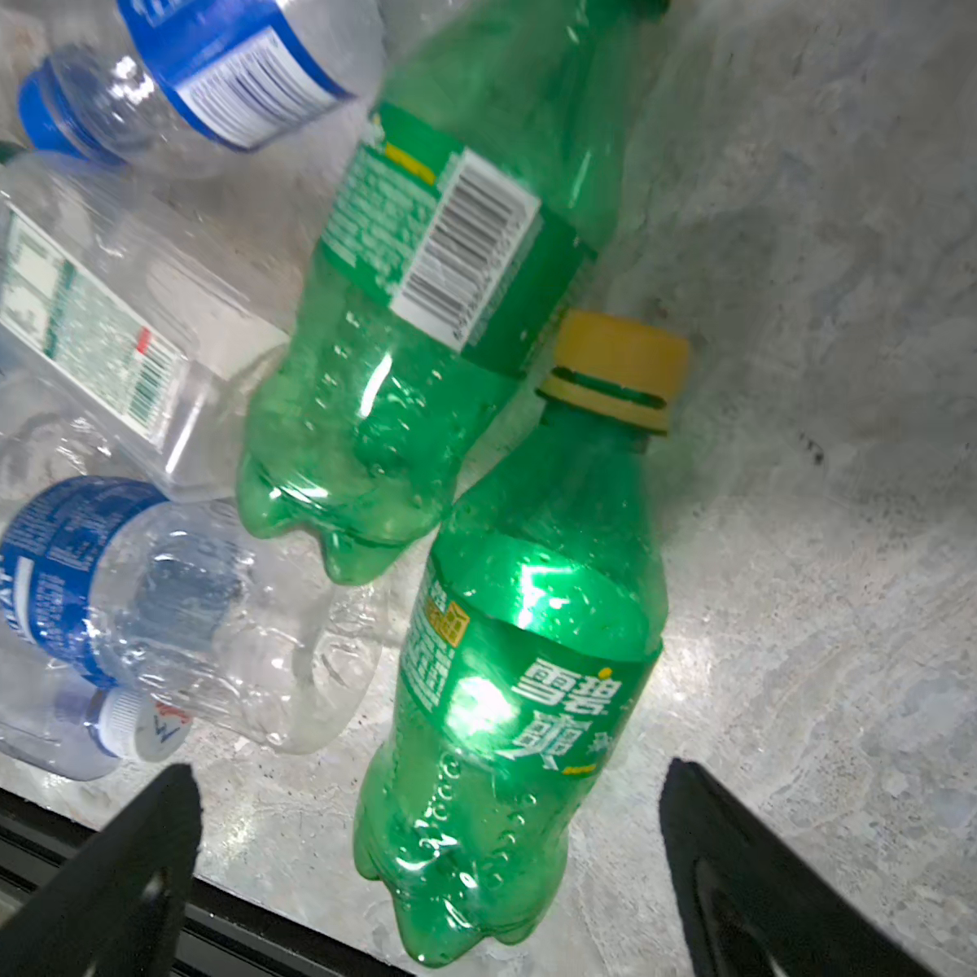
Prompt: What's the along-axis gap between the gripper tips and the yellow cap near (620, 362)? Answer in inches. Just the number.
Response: 2.1

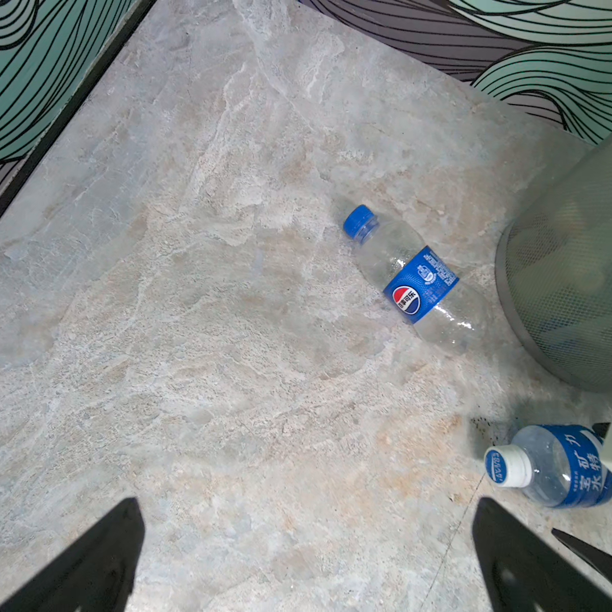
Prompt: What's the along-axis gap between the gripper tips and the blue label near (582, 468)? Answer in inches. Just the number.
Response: 4.9

